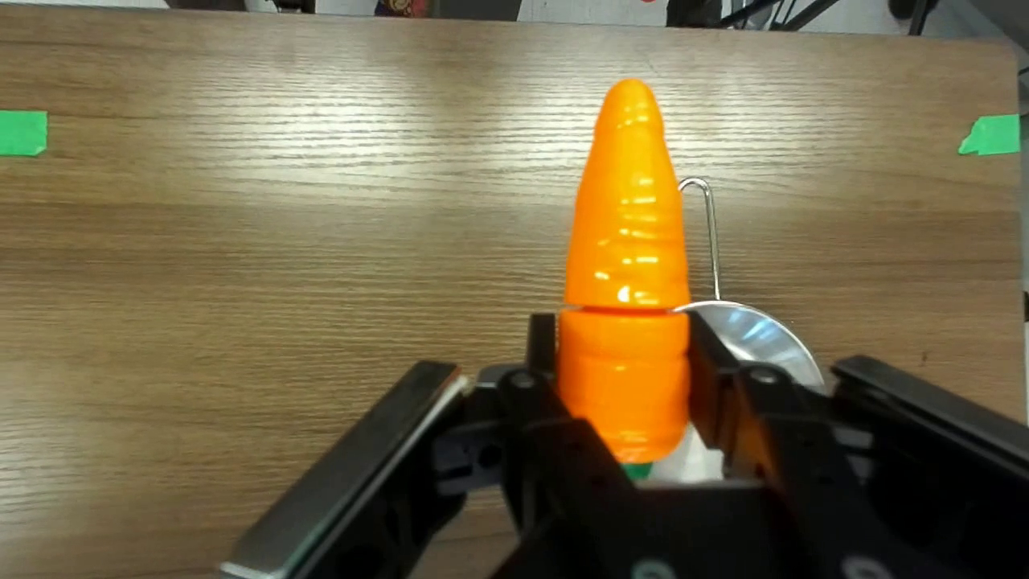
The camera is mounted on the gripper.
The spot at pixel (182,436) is 0.000 meters above the table.
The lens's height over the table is 0.340 meters.
